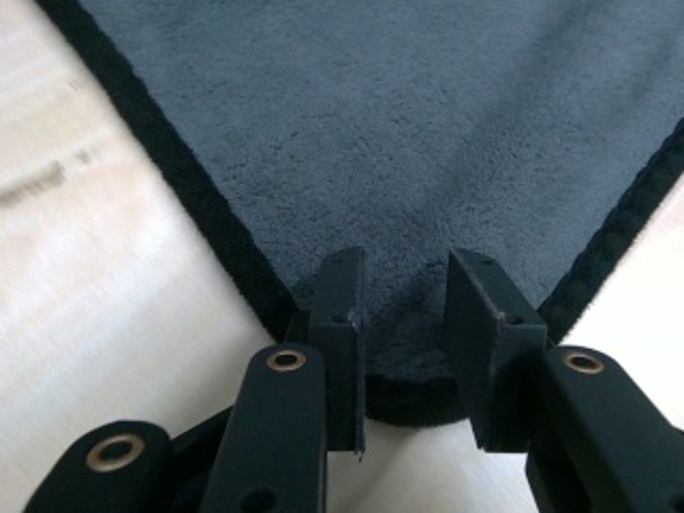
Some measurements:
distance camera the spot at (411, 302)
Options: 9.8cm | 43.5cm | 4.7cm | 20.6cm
9.8cm
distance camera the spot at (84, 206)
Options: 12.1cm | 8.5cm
12.1cm
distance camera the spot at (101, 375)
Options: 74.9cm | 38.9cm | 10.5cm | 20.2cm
10.5cm
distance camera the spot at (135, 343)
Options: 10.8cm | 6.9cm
10.8cm
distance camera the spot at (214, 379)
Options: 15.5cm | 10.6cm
10.6cm
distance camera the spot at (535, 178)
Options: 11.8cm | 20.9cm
11.8cm
